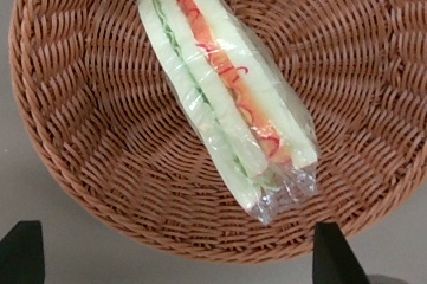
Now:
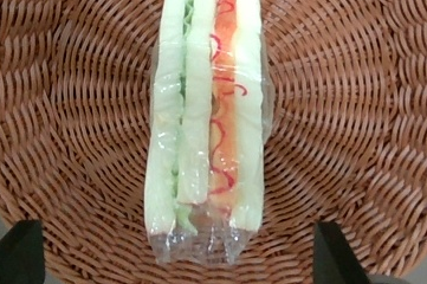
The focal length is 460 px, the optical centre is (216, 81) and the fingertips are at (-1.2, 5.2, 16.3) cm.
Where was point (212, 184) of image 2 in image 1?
[265, 151]
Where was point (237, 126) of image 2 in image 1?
[256, 99]
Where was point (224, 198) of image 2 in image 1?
[279, 155]
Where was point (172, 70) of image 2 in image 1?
[188, 89]
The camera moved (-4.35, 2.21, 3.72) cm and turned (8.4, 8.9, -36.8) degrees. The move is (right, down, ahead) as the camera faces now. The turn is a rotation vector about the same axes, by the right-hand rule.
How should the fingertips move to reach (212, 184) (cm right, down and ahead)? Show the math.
In image 1: (265, 151)
Lens distortion: small
Without the rotation = (265, 151) rotated by (-8.4, -8.9, 36.8) degrees = (123, 212)
Shift in x = 123 - 212 = -89 px
Pixels from centre = 123 - 216 = -93 px
Depth = (focal length × move right - pixels from centre × move ahead) / shift = (460 × (-4.35) - (-93) × 3.72) / (-89) = (-2001 - (-345.96)) / (-89) = -1655.04 / (-89) = 18.6 cm
Right of the camera = (x - centre x) × depth / focal length = (212 - 216) × 18.6 / 460 = -0.2 cm
Down from the camera = (y - centre y) × depth / focal length = (184 - 81) × 18.6 / 460 = 4.2 cm
From the fingertips = (right, down, depth) - fingertips = (-0.2, 4.2, 18.6) - (-1.2, 5.2, 16.3) = (1.0, -1.0, 2.3) cm
Would closing now pinch that exact spot? no
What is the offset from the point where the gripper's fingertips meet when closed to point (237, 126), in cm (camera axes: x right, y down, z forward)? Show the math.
In image 1: (256, 99)
Lens distortion: small
Without the rotation = (256, 99) rotated by (-8.4, -8.9, 36.8) degrees = (149, 161)
Shift in x = 149 - 237 = -88 px
Pixels from centre = 149 - 216 = -67 px
Depth = (focal length × move right - pixels from centre × move ahead) / shift = (460 × (-4.35) - (-67) × 3.72) / (-88) = (-2001 - (-249.24)) / (-88) = -1751.76 / (-88) = 19.9 cm
Right of the camera = (x - centre x) × depth / focal length = (237 - 216) × 19.9 / 460 = 0.9 cm
Down from the camera = (y - centre y) × depth / focal length = (126 - 81) × 19.9 / 460 = 1.9 cm
From the fingertips = (right, down, depth) - fingertips = (0.9, 1.9, 19.9) - (-1.2, 5.2, 16.3) = (2.1, -3.3, 3.6) cm
Would closing now pinch that exact spot? no
